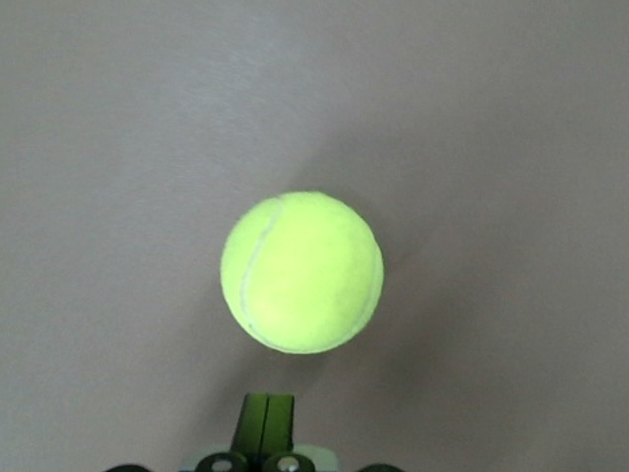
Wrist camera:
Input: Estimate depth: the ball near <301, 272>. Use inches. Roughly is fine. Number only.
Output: 7
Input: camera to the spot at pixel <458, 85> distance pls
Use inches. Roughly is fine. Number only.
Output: 9
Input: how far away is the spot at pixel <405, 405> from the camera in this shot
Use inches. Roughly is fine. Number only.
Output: 10
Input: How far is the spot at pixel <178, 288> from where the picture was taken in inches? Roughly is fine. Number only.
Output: 9
